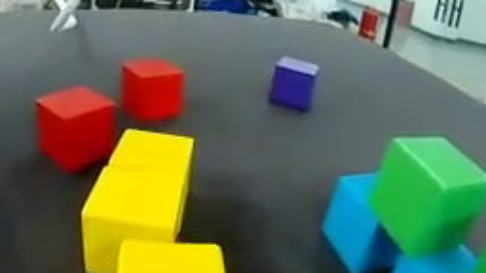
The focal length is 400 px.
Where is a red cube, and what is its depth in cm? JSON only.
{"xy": [154, 86], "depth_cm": 24.4}
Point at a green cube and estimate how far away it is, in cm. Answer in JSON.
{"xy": [429, 192], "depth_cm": 10.6}
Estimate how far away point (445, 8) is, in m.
3.31
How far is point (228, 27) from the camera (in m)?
0.52
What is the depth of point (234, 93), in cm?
30.6
